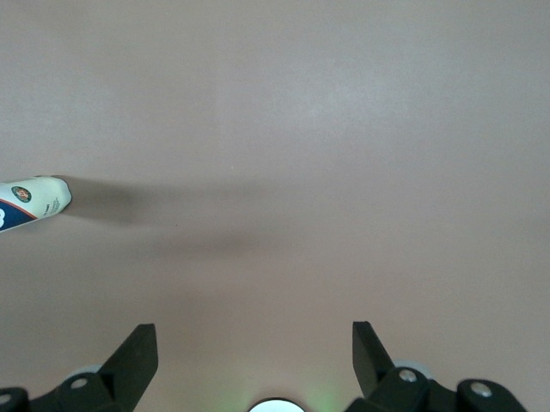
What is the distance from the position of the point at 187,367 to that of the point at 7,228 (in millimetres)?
429

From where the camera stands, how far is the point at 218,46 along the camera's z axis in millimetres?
565

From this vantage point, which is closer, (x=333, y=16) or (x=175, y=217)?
(x=333, y=16)

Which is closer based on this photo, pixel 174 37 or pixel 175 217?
pixel 174 37

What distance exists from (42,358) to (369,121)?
2.699 feet

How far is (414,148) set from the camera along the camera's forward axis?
0.59 meters

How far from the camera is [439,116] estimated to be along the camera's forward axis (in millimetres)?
582

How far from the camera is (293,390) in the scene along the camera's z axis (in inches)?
27.79

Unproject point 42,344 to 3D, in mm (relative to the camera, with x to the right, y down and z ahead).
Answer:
(-494, 290, 694)

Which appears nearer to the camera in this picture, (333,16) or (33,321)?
(333,16)

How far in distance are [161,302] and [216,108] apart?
0.40 m

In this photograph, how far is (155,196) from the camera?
2.039 ft

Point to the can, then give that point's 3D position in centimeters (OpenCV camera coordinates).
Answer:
[33, 202], at (-38.6, -0.7, 52.1)

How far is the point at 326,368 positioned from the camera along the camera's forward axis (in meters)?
0.69

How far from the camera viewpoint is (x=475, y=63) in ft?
1.84

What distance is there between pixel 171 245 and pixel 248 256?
0.494 ft

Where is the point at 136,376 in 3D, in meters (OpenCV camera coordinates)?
(-0.055, 0.066, 0.128)

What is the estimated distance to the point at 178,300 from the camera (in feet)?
2.18
